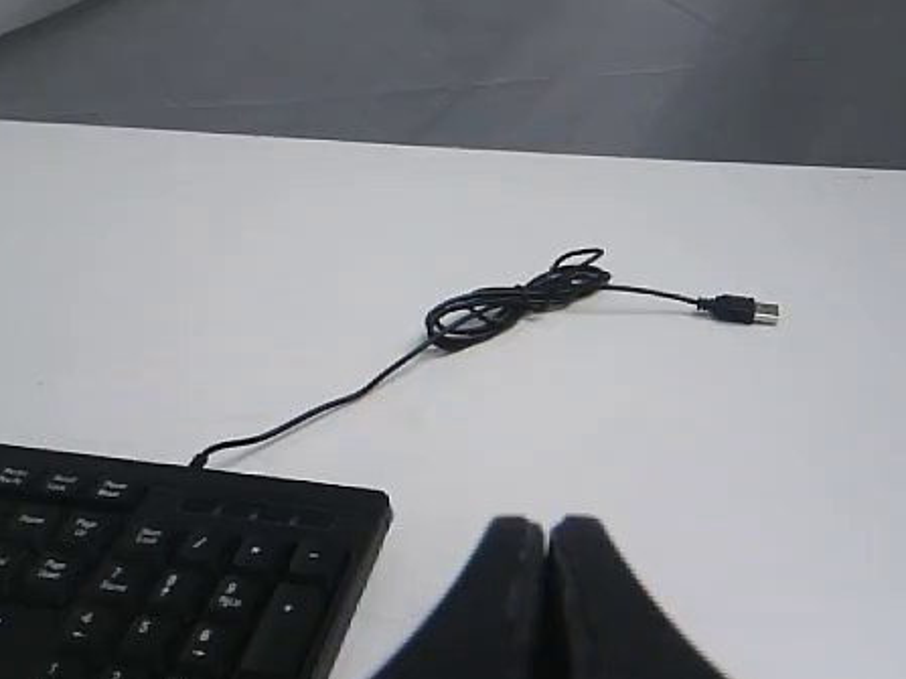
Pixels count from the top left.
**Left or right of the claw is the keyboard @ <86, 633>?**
Left.

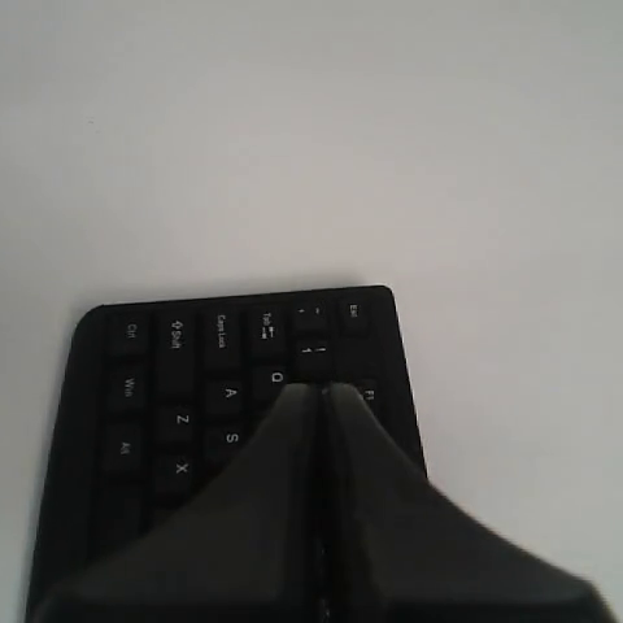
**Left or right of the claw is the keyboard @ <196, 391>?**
Left.

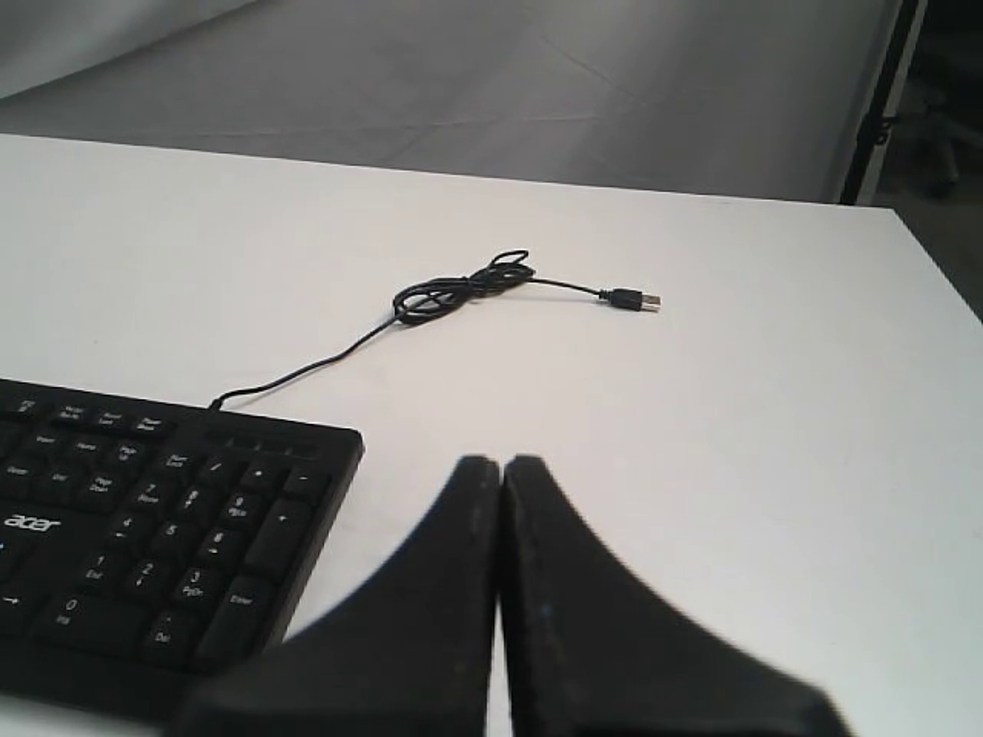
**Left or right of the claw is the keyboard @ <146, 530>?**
Left.

